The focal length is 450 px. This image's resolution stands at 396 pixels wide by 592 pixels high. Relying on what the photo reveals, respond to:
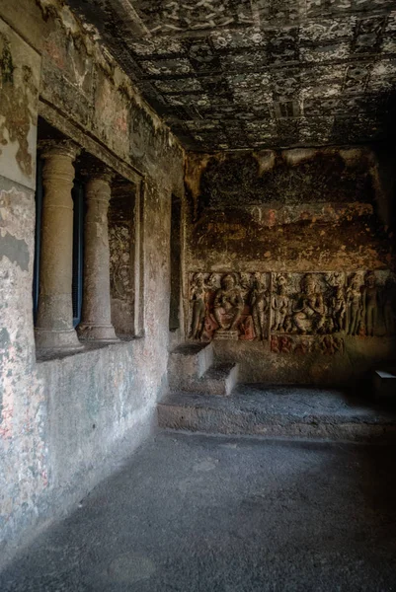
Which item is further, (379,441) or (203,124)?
(203,124)

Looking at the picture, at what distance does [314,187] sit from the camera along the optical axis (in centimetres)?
625

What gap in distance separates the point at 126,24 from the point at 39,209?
67.7 inches

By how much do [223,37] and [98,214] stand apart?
74.1 inches

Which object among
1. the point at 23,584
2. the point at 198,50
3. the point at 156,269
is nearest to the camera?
the point at 23,584

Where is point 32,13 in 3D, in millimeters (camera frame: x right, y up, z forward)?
(-1023, 1744, 2766)

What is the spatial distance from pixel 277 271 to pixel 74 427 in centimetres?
391

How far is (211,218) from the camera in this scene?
6547mm

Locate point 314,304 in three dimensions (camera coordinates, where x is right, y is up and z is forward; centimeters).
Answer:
(161, -12, 618)

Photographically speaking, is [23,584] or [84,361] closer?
[23,584]

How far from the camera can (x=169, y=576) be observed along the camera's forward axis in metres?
2.42

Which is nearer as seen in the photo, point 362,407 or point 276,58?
point 276,58

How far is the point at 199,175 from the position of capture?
6570 mm

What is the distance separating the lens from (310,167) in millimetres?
6254

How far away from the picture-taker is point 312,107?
4863 mm

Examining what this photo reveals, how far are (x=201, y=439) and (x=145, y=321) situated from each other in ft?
4.55

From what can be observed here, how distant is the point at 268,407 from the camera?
4957 mm

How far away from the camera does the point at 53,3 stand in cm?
302

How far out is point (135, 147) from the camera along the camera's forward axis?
460 centimetres

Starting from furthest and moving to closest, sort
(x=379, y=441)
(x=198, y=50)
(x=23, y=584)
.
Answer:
1. (x=379, y=441)
2. (x=198, y=50)
3. (x=23, y=584)

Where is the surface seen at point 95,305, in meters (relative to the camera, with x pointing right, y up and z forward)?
(-0.98, -0.09, 4.27)

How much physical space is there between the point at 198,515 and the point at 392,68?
406cm

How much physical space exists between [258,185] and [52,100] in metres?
3.85
